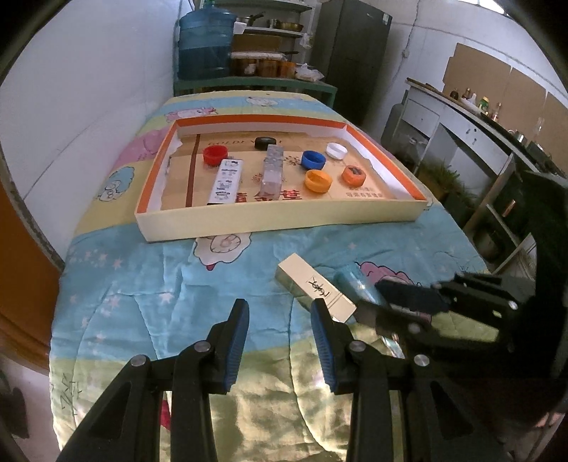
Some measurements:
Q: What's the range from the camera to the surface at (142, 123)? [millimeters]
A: Somewhere near 359 millimeters.
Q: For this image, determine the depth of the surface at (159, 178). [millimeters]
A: Roughly 196 millimeters from the viewpoint.
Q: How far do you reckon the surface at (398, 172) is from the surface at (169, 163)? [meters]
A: Around 0.297 meters, point to point.
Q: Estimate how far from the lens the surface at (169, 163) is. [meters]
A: 0.227 meters.
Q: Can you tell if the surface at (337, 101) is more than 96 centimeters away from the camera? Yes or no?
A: yes
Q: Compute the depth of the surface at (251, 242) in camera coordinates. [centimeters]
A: 17.2 centimeters from the camera.
